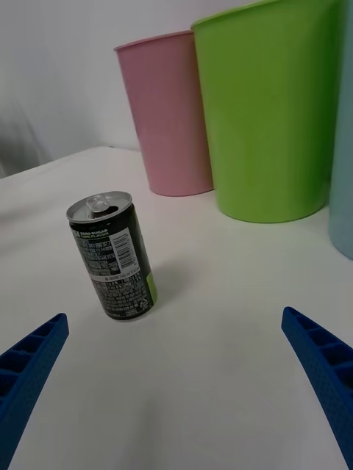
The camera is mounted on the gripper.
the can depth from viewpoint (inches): 8.7
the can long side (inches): 4.4
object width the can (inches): 2.0
